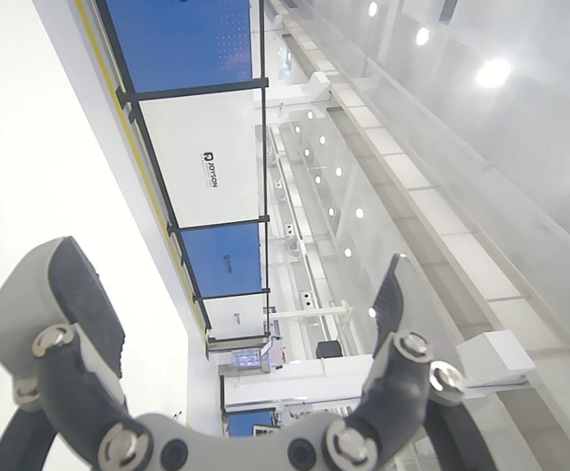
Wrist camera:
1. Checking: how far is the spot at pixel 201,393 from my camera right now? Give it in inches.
110.6 in, roughly.
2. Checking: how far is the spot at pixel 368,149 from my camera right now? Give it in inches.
220.4 in, roughly.
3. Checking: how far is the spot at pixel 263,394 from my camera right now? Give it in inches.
136.9 in, roughly.
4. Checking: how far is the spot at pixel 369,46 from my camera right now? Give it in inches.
215.7 in, roughly.
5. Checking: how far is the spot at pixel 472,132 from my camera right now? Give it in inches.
168.7 in, roughly.
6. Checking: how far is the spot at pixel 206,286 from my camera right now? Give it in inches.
107.7 in, roughly.
